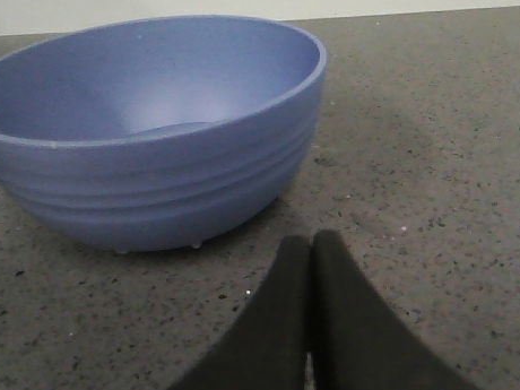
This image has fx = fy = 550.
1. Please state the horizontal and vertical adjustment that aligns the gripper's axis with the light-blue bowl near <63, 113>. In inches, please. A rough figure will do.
It's 5 inches to the left and 1 inch down in the gripper's frame.
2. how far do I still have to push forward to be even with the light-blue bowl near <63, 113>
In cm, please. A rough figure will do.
Roughly 17 centimetres.
